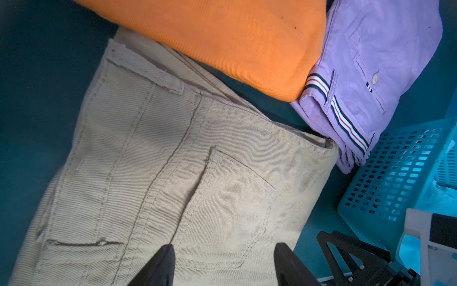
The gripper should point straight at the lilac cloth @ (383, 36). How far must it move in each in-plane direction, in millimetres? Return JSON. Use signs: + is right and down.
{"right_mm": 240, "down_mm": -119}
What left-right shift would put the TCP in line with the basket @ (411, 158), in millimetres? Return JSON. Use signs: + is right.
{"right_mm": 293}
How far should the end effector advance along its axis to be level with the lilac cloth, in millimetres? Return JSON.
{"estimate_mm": 226}
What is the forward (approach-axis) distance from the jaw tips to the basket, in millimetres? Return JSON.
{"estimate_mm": 154}
